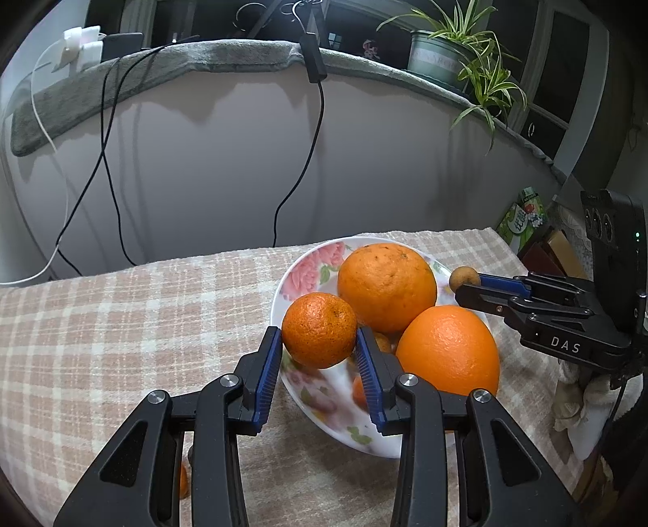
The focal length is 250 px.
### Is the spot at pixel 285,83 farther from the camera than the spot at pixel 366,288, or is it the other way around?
the spot at pixel 285,83

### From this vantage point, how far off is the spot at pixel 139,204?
around 27.6cm

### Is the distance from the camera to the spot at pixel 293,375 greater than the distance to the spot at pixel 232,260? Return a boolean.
false

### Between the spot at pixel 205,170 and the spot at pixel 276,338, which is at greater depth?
the spot at pixel 205,170

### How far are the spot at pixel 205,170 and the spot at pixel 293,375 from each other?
around 28.0cm

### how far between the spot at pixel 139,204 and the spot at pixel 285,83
around 25.3cm

